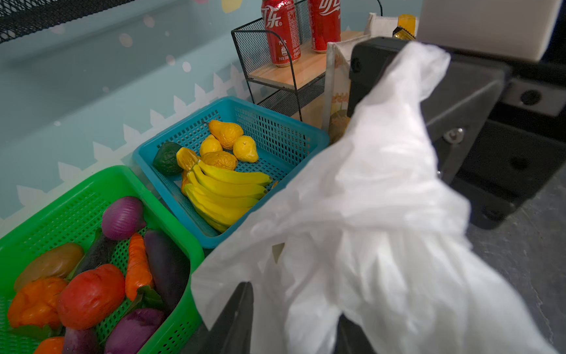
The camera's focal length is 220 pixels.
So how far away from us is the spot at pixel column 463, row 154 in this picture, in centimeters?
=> 9.5 centimetres
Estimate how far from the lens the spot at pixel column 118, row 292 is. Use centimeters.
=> 31.7 centimetres
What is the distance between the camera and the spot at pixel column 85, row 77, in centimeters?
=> 39.0 centimetres
